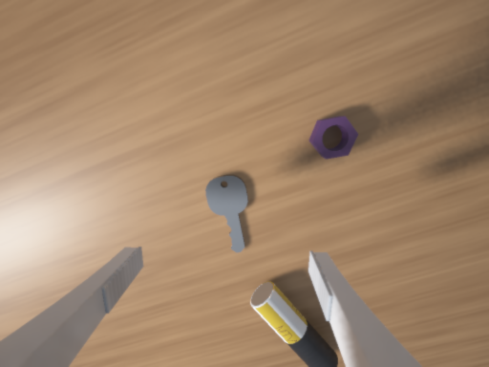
The nut lies roughly 8.2 cm from the fingertips.
To aim the arm at the battery, jog it 3.4 cm to the right and 6.2 cm down.
To center the spot at pixel [293, 83] on the tool axis, the gripper moves 3.1 cm to the right and 7.1 cm up.
